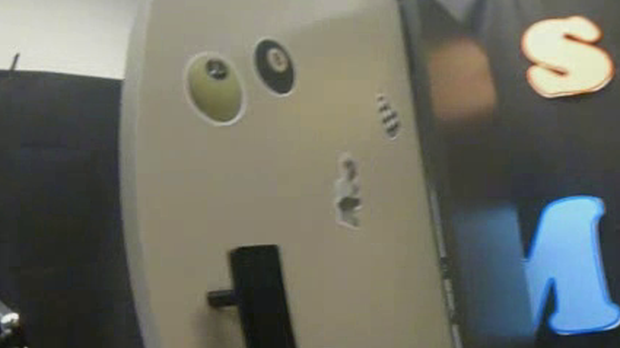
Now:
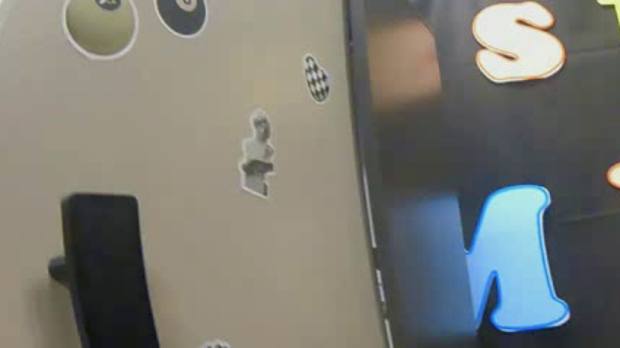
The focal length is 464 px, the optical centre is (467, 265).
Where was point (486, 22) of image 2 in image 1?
[535, 38]
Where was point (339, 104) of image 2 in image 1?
[408, 136]
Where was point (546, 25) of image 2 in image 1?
[593, 39]
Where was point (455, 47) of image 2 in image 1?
[507, 64]
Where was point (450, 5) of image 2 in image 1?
[499, 22]
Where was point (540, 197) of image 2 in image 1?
[594, 207]
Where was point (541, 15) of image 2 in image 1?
[588, 29]
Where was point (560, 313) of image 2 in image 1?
[614, 317]
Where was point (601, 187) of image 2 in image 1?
out of view
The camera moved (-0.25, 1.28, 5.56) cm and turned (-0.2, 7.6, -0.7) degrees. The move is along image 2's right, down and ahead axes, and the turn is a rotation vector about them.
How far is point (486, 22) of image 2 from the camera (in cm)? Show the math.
In image 1: (535, 38)
Lens distortion: too large to triangulate
Depth ≈ 85.2 cm
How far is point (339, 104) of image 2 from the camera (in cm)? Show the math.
In image 1: (408, 136)
Lens distortion: too large to triangulate
Depth ≈ 36.6 cm
